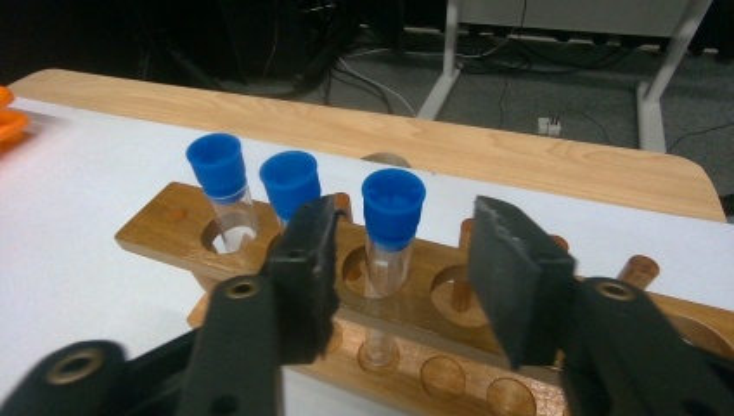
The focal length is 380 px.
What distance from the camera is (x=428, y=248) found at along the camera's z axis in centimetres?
13.2

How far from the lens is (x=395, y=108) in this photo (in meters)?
1.526

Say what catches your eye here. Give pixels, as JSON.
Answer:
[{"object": "slick glass tube", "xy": [390, 234]}]

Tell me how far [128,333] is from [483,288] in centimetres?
21.1

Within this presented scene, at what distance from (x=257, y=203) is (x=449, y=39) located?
5.029ft

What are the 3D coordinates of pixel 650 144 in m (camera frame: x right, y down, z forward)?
(0.923, -0.207, 1.206)

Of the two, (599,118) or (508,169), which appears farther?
(599,118)

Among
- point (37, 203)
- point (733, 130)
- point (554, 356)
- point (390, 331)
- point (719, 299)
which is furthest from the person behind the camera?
point (733, 130)

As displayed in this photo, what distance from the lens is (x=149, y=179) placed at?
1.018 feet

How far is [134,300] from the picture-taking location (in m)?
0.228

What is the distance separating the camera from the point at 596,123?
1354mm

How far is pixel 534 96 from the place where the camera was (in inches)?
59.19

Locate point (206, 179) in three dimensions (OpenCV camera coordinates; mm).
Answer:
(-49, -9, 116)

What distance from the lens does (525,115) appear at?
141.7 centimetres

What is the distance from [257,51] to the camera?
4.674 feet

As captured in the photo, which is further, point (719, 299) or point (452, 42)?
point (452, 42)

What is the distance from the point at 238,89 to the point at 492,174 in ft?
4.558

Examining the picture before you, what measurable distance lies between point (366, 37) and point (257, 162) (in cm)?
191.7
